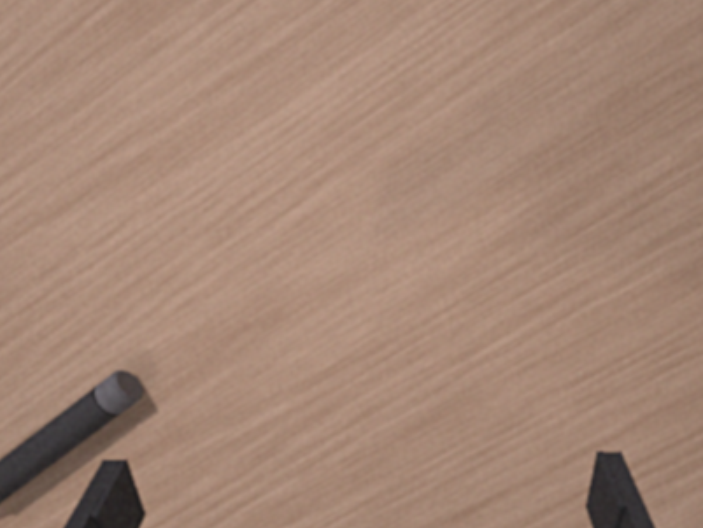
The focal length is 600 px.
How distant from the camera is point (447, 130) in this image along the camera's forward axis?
0.685 feet

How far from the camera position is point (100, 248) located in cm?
24.6

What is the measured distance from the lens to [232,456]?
0.226 meters

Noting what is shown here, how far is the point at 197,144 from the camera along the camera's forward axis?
23.6 centimetres

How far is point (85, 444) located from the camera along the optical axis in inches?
9.62

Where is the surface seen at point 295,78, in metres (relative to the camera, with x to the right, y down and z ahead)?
(-0.019, -0.067, 0.226)

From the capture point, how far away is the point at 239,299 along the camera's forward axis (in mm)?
228

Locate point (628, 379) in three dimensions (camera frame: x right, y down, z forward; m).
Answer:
(0.092, 0.038, 0.188)

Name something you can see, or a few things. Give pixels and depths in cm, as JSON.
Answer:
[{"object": "marker", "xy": [48, 446], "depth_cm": 23.2}]

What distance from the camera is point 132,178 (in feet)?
0.798

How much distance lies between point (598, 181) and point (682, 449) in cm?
9.2

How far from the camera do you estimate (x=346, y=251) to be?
21.7 cm
